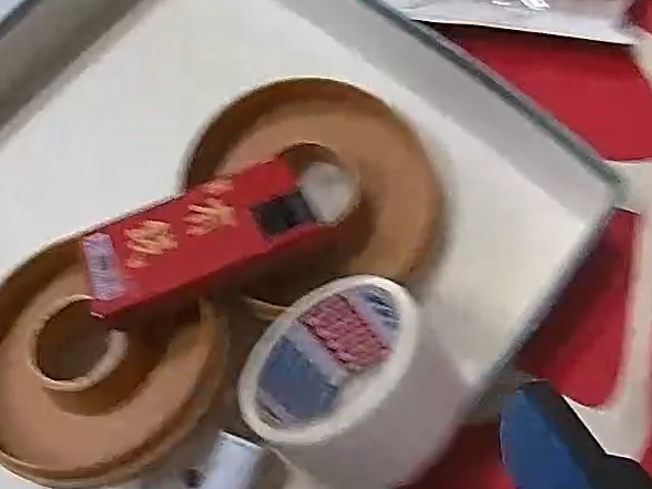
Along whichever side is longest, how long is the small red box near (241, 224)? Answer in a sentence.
The longest visible dimension of the small red box near (241, 224) is 0.07 m.
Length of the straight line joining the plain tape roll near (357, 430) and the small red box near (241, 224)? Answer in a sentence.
The estimated distance from the small red box near (241, 224) to the plain tape roll near (357, 430) is 0.07 m.
